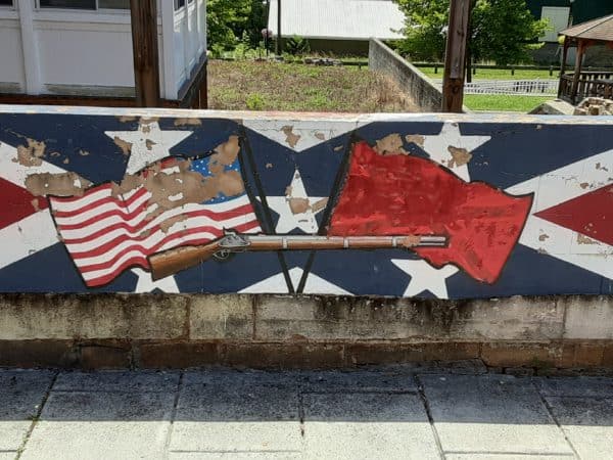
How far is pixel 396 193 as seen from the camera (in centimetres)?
475

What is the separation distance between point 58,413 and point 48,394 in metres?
0.26

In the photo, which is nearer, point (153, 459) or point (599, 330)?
point (153, 459)

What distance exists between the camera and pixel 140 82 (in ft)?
25.0

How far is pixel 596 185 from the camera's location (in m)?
4.74

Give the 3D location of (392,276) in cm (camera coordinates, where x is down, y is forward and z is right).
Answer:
(32, 488, 59)

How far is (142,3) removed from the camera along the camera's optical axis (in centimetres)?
718

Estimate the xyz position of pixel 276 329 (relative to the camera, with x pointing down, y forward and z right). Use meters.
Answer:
(0.70, 4.98, -0.21)

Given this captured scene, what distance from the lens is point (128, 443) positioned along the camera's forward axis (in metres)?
4.16

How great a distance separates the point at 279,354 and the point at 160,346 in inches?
32.7

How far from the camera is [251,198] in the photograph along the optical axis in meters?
4.71

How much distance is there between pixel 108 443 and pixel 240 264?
4.61 feet

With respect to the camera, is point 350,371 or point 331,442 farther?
point 350,371

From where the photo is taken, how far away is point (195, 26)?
15422mm

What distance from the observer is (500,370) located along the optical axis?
5.09 meters

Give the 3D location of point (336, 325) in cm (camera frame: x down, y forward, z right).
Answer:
(67, 498, 21)

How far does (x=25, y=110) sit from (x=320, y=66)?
32252 mm

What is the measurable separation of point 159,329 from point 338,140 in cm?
179

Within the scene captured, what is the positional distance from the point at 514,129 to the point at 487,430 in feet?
6.32

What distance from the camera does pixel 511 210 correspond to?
4.79 meters
